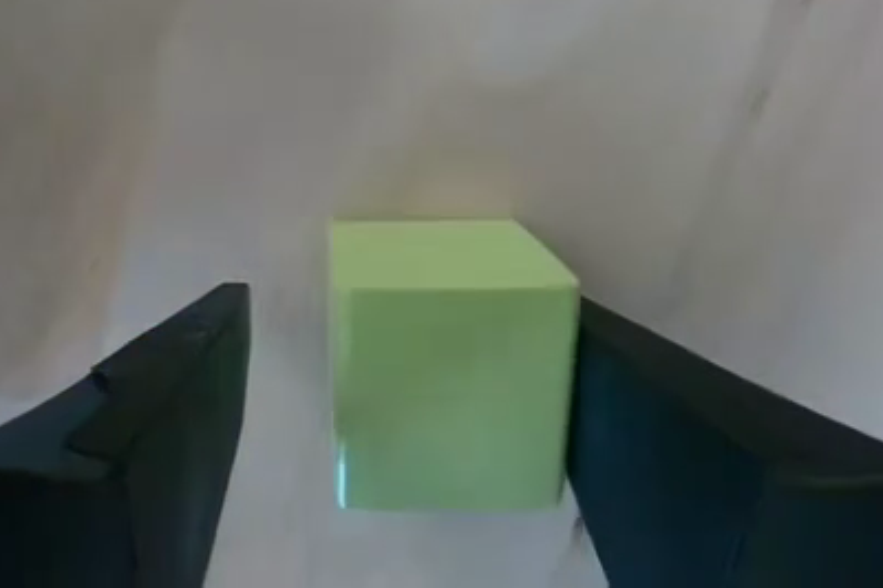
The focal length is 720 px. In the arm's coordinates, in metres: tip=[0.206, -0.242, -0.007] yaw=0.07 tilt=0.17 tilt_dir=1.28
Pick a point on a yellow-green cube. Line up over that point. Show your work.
Yellow-green cube: pixel (453, 292)
Spot straight below the gripper: (404, 321)
Gap right in the image ≈ 0.002 m
Gap up in the image ≈ 0.013 m
Image right, in the arm's axes = (cos(yaw), sin(yaw)) = (cos(0.07), sin(0.07)) = (0.998, 0.070)
Image up, in the arm's axes = (-sin(yaw), cos(yaw)) = (-0.070, 0.998)
Move = gap right × image right + gap up × image up = 0.002 × (0.998, 0.070) + 0.013 × (-0.070, 0.998) = (0.001, 0.013) m
New position = tip + move = (0.206, -0.242) + (0.001, 0.013) = (0.207, -0.229) m
Distance to move = √(0.001² + 0.013²) = 0.013 m
Already lined up (within 0.02 m)? 0.013 < 0.02, so yes
